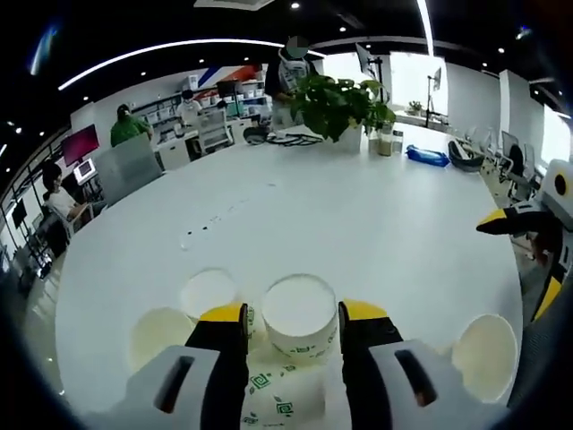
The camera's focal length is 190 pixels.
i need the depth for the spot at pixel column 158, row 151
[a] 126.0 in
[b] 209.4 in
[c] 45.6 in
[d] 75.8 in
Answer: [d] 75.8 in
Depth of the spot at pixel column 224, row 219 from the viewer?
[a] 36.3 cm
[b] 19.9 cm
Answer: [a] 36.3 cm
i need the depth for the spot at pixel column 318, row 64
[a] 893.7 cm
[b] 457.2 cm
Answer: [b] 457.2 cm
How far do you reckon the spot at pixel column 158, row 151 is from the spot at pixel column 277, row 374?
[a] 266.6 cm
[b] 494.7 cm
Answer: [a] 266.6 cm
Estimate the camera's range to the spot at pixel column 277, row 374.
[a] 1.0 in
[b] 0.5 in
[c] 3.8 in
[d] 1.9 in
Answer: [c] 3.8 in
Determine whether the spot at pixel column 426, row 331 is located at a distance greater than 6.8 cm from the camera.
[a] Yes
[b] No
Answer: [a] Yes
